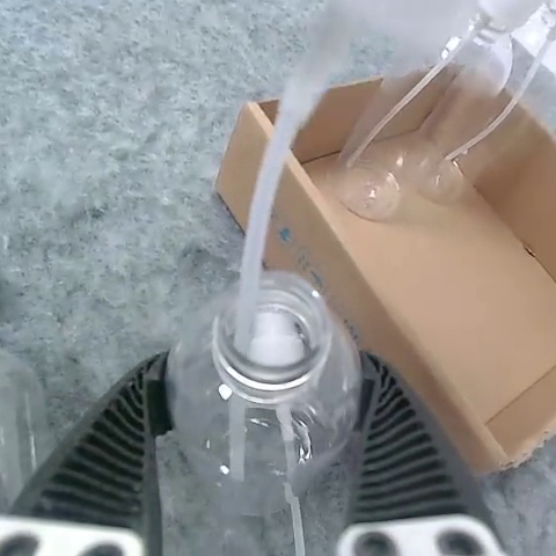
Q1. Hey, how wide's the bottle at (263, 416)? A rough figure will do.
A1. About 5 cm.

